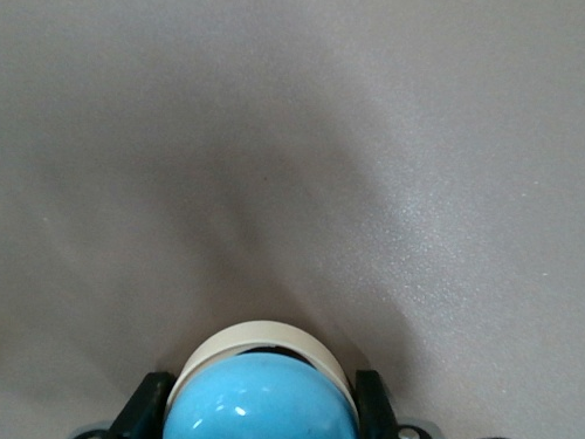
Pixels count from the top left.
Q: So how far away from us is the spot at <210, 281> in this picture?
(A) 0.145 meters
(B) 0.229 meters
A: (A) 0.145 meters
Q: How far off is the spot at <463, 309> from whoever took this picture?
(A) 0.315 meters
(B) 0.214 meters
(C) 0.099 meters
(D) 0.145 meters
A: (D) 0.145 meters
Q: Judge whether the spot at <477, 159> lies more than 0.3 meters away from the camera.
(A) No
(B) Yes
A: (A) No
Q: Please report the distance between the lens and the spot at <424, 60>.
(A) 0.137 meters
(B) 0.283 meters
(C) 0.066 meters
A: (A) 0.137 meters
Q: How far is the spot at <246, 102> from me, looking through this camera?
(A) 0.080 meters
(B) 0.139 meters
A: (B) 0.139 meters
Q: From where this photo was taken, how far away is the spot at <349, 364>?
(A) 0.213 meters
(B) 0.148 meters
A: (B) 0.148 meters
Q: depth of the spot at <163, 438>
(A) 0.130 meters
(B) 0.080 meters
(C) 0.030 meters
(D) 0.049 meters
A: (A) 0.130 meters
